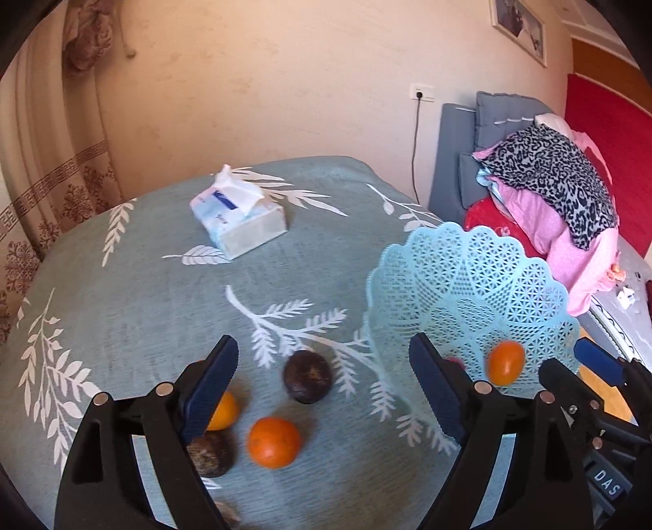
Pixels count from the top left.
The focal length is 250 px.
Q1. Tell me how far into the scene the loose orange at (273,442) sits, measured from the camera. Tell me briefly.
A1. 5.1 inches or so.

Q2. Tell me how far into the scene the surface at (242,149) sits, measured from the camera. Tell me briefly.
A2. 37.2 inches or so.

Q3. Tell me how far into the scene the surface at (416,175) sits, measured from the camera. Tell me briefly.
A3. 54.2 inches or so.

